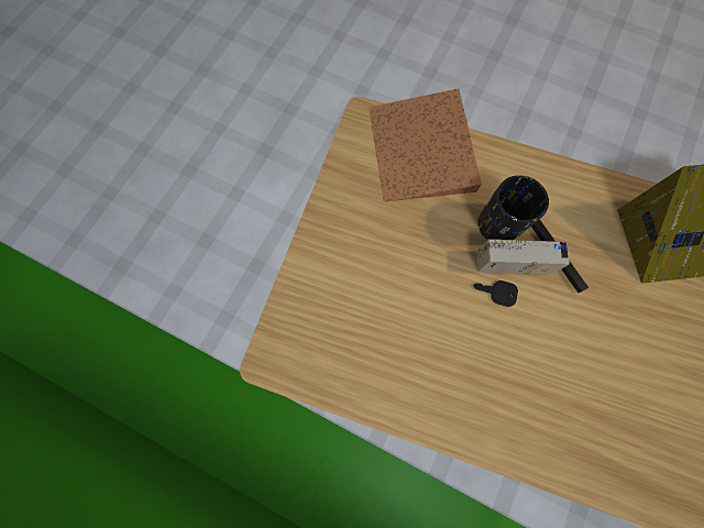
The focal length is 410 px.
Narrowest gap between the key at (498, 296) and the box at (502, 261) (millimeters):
9
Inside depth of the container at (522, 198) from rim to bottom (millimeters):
58
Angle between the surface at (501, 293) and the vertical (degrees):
90
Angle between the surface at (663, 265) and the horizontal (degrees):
48
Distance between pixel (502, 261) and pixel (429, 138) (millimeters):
161
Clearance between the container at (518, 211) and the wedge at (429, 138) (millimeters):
19
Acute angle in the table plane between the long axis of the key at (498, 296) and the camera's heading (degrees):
75
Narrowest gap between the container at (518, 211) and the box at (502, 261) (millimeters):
7
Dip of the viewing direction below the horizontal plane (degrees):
73
